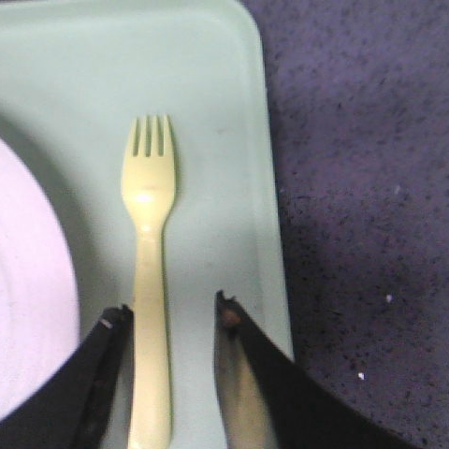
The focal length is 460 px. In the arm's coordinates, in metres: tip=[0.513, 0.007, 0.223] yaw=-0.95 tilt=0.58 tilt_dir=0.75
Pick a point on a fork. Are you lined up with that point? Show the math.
Fork: at (149, 164)
Going straight down, the gripper lands at: (192, 329)
Gap right in the image ≈ -0.018 m
Gap up in the image ≈ 0.077 m
Image right, in the arm's axes = (cos(yaw), sin(yaw)) = (cos(-0.95), sin(-0.95)) = (0.582, -0.813)
Image up, in the arm's axes = (-sin(yaw), cos(yaw)) = (0.813, 0.582)
Move = gap right × image right + gap up × image up = -0.018 × (0.582, -0.813) + 0.077 × (0.813, 0.582) = (0.052, 0.059) m
Target = tip + move = (0.513, 0.007) + (0.052, 0.059) = (0.565, 0.066) m
Length of the move = √(0.052² + 0.059²) = 0.079 m
Lined up (within 0.02 m)? 0.079 ≥ 0.02, so no
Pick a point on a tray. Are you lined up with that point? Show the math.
Tray: at (57, 75)
Going straight down, the gripper lands at: (192, 329)
Gap right in the image ≈ -0.062 m
Gap up in the image ≈ 0.126 m
Image right, in the arm's axes = (cos(yaw), sin(yaw)) = (cos(-0.95), sin(-0.95)) = (0.582, -0.813)
Image up, in the arm's axes = (-sin(yaw), cos(yaw)) = (0.813, 0.582)
Move = gap right × image right + gap up × image up = -0.062 × (0.582, -0.813) + 0.126 × (0.813, 0.582) = (0.066, 0.124) m
Target = tip + move = (0.513, 0.007) + (0.066, 0.124) = (0.579, 0.131) m
Length of the move = √(0.066² + 0.124²) = 0.140 m
Lined up (within 0.02 m)? 0.140 ≥ 0.02, so no
